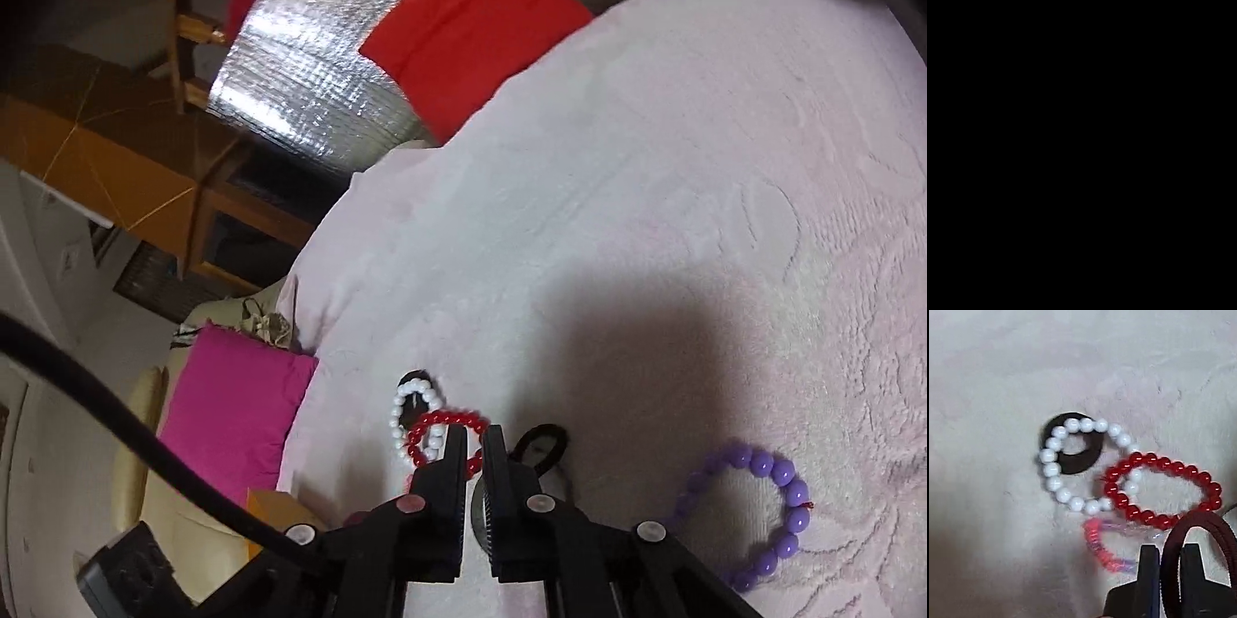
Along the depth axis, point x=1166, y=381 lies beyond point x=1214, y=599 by 20.2 cm.
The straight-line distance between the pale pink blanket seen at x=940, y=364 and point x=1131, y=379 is 17.6 cm.
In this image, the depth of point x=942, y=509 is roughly 21.3 cm.
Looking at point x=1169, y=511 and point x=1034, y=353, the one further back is point x=1034, y=353.
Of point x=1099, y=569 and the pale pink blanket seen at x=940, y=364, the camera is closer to point x=1099, y=569.
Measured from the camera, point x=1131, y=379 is 28.7 cm away.
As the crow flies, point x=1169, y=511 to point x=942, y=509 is 14.0 cm.
